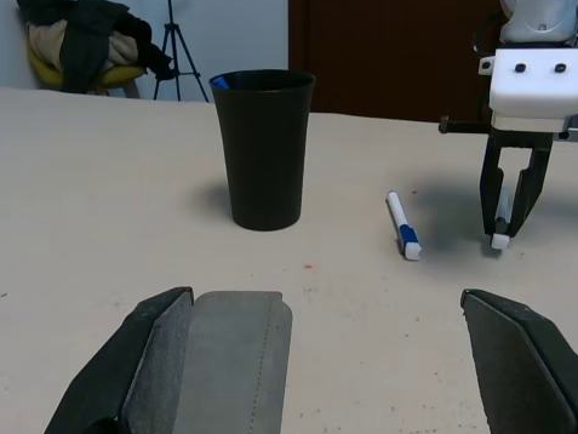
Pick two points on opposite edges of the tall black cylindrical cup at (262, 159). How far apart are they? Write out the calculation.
Physical size ≈ 13.0 cm
Opposite edges: (262, 70), (262, 229)
Size in pixels = 229 − 70 = 159 px
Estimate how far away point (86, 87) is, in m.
1.44
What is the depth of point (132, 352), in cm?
8.7
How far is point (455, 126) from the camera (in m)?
0.35
